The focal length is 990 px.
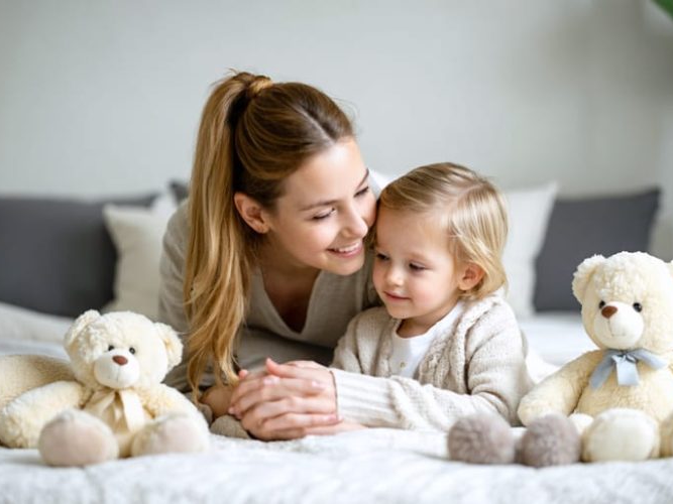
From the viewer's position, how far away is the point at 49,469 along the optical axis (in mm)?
1195

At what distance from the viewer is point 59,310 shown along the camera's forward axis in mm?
3085

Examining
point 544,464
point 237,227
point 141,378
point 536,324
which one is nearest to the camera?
point 544,464

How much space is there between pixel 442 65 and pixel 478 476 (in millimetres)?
2464

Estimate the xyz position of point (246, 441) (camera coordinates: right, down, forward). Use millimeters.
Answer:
(-140, 296, 1549)

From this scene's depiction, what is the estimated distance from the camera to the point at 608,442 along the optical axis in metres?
1.26

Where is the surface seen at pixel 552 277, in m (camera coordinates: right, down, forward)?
(0.67, 0.08, 3.08)

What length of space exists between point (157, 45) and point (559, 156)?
4.81ft

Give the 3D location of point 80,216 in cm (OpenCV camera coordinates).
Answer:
(-83, -12, 318)

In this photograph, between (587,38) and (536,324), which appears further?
(587,38)

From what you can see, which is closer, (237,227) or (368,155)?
(237,227)

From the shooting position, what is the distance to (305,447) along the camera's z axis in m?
1.42

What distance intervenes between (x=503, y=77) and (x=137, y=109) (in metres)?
1.29

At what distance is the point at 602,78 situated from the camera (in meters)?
3.44

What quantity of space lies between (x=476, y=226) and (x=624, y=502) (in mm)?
675

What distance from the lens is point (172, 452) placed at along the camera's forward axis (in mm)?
1290

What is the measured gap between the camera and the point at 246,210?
5.95 ft

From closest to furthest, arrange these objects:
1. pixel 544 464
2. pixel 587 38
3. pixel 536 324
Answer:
pixel 544 464 → pixel 536 324 → pixel 587 38

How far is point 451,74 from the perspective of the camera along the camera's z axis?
3456 millimetres

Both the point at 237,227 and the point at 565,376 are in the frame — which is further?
the point at 237,227

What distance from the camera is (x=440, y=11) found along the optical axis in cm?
345

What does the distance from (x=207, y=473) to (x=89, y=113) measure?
8.46 feet

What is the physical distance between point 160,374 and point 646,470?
0.71 m
